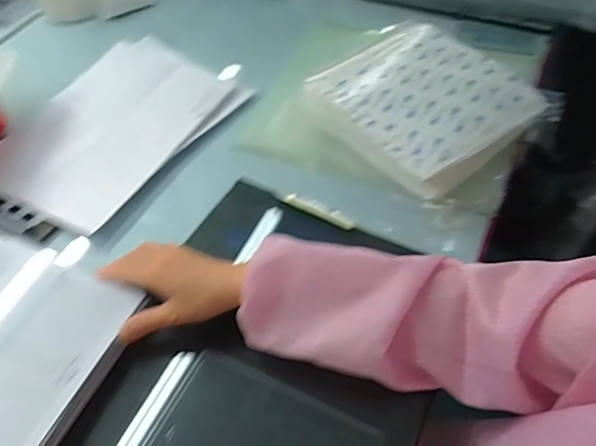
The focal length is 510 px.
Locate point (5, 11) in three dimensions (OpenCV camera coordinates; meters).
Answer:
(-0.500, -0.362, 0.872)

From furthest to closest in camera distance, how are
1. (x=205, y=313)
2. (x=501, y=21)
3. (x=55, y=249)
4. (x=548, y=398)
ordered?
1. (x=501, y=21)
2. (x=55, y=249)
3. (x=205, y=313)
4. (x=548, y=398)

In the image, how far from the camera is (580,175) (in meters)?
1.23

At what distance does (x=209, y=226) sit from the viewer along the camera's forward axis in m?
0.61

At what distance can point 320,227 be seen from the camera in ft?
1.86

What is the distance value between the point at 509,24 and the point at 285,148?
18.74 inches

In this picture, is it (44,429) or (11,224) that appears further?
(11,224)

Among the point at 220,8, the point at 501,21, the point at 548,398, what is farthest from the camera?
the point at 220,8

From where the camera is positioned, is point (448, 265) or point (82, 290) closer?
point (448, 265)

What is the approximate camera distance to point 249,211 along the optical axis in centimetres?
60.2

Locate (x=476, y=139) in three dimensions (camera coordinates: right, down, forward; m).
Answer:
(0.199, -0.093, 0.568)

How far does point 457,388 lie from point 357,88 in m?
0.35

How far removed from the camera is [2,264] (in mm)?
524

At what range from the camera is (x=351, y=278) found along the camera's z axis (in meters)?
0.44

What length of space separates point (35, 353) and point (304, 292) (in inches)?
9.87

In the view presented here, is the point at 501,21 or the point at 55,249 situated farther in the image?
the point at 501,21

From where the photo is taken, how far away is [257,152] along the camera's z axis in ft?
2.10

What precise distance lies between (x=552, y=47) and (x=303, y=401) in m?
0.71

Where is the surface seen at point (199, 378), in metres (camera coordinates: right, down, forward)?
(-0.087, 0.139, 0.454)

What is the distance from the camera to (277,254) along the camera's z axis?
441 mm

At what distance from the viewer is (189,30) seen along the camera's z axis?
1.05 metres

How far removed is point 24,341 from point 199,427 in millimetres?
183

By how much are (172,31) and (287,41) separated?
0.25 m
